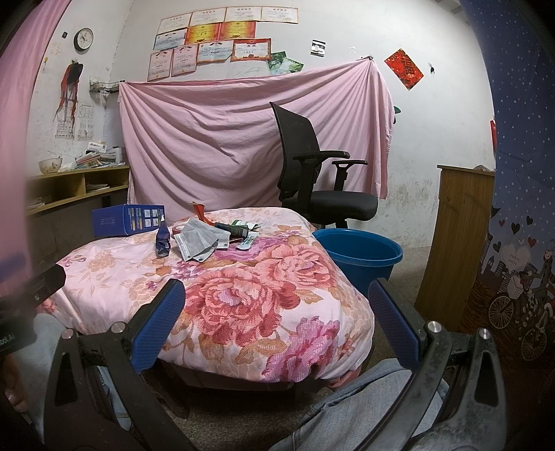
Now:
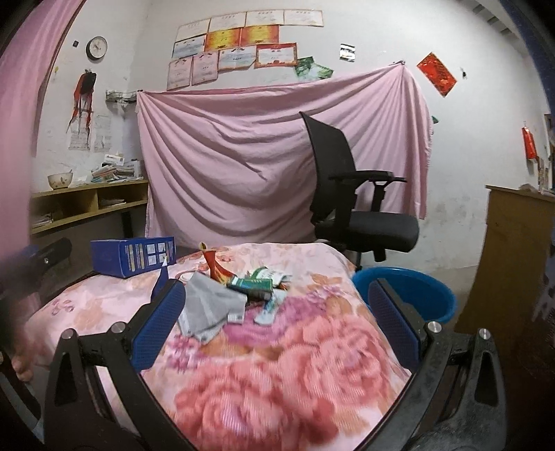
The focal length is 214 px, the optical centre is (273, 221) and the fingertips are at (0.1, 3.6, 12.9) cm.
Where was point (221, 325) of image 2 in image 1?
[213, 250]
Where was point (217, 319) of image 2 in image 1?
[210, 244]
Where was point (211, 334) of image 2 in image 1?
[206, 256]
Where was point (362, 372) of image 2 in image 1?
[314, 271]
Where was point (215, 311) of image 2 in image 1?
[208, 239]
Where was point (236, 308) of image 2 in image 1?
[222, 238]
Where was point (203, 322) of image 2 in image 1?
[200, 247]
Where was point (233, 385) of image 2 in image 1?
[225, 280]
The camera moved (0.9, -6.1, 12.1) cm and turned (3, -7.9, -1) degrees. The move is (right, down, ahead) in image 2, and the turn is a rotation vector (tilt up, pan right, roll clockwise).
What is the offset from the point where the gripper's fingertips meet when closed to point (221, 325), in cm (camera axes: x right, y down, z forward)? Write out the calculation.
In image 1: (213, 250)
Lens distortion: too large to triangulate
Depth by eye ≈ 23.1 cm
Right of the camera ≈ -6.3 cm
Down from the camera ≈ 12.7 cm
From the fingertips = (right, down, depth) - fingertips = (-6.3, 12.7, 23.1) - (0.1, 3.6, 12.9) = (-6.4, 9.1, 10.2) cm
Would the fingertips close on that exact spot? no
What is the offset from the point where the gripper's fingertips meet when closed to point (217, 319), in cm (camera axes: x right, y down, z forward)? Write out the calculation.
In image 1: (210, 244)
Lens distortion: too large to triangulate
Depth by eye ≈ 22.7 cm
Right of the camera ≈ -6.6 cm
Down from the camera ≈ 11.6 cm
From the fingertips = (right, down, depth) - fingertips = (-6.6, 11.6, 22.7) - (0.1, 3.6, 12.9) = (-6.7, 8.0, 9.8) cm
Would the fingertips close on that exact spot? no
